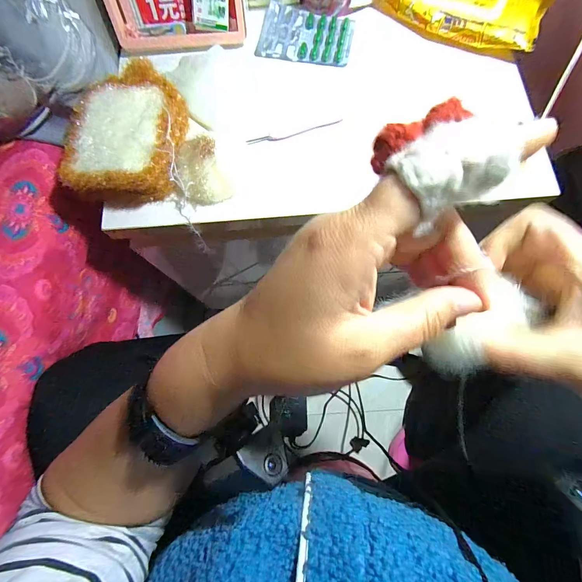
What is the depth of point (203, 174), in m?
0.302
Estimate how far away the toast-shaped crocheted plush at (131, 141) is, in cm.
33.8
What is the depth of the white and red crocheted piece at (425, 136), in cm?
11.3
